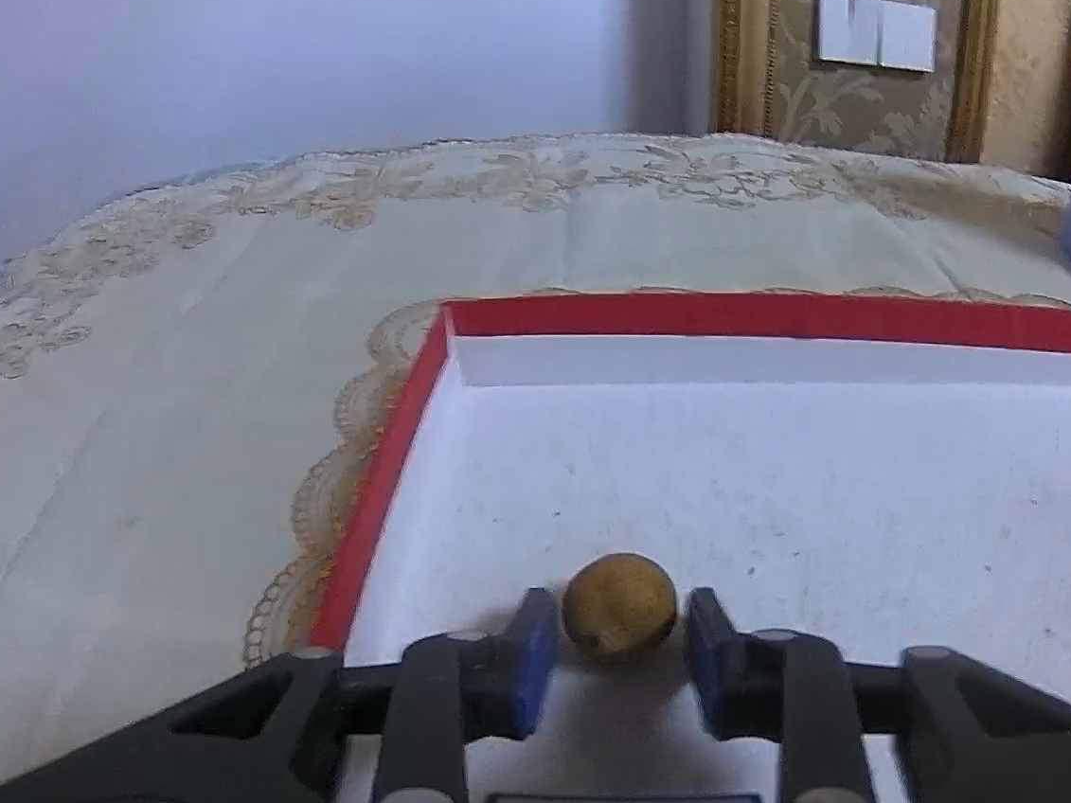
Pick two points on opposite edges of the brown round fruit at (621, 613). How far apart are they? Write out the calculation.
Physical size ≈ 2.3 cm
Edge pixels: (595, 561), (641, 653)
Size in pixels = √((641 − 595)² + (653 − 561)²) = 103 px
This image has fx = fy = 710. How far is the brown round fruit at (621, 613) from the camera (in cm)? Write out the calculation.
Depth = focal length × physical size / size in pixels = 710 × 2.3 / 103 = 15.9 cm
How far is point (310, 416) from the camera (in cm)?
24.6
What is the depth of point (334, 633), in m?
0.135
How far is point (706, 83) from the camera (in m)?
0.754
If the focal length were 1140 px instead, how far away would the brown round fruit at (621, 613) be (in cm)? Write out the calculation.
Depth = focal length × physical size / size in pixels = 1140 × 2.3 / 103 = 25.5 cm
